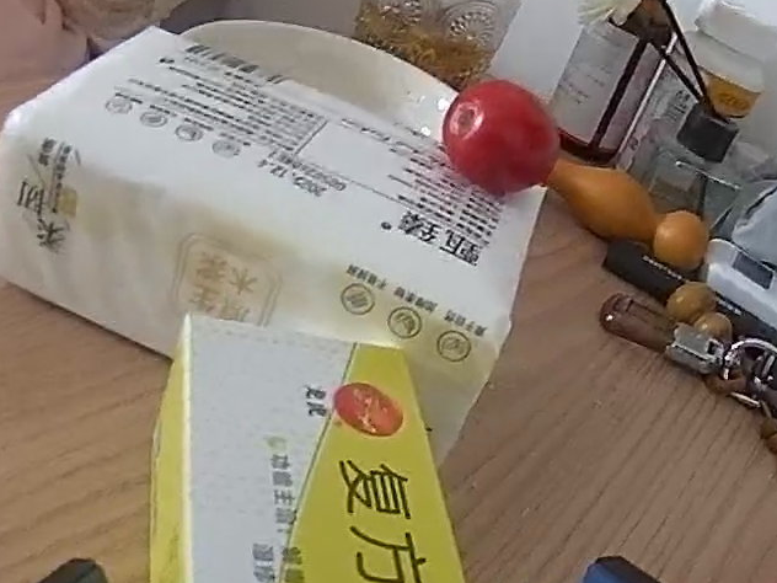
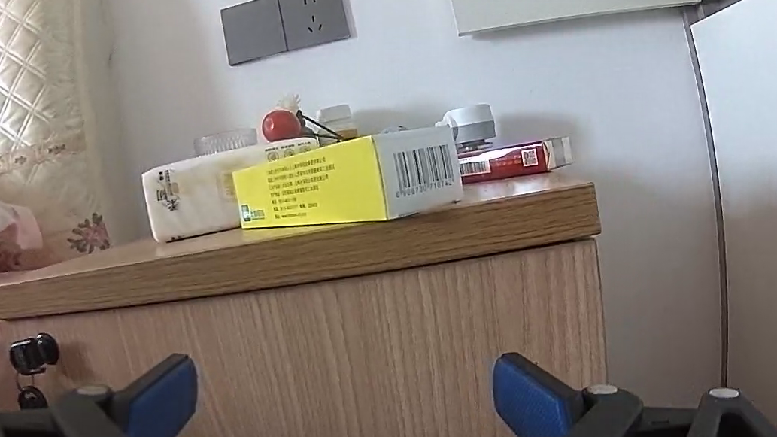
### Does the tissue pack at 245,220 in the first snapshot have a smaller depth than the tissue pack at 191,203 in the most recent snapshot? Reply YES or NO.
YES.

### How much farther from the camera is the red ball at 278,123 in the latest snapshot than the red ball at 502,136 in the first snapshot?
22.3 cm.

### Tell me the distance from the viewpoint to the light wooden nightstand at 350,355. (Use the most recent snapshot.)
29.0 cm.

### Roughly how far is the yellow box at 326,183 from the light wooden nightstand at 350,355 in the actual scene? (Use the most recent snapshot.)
9.1 cm.

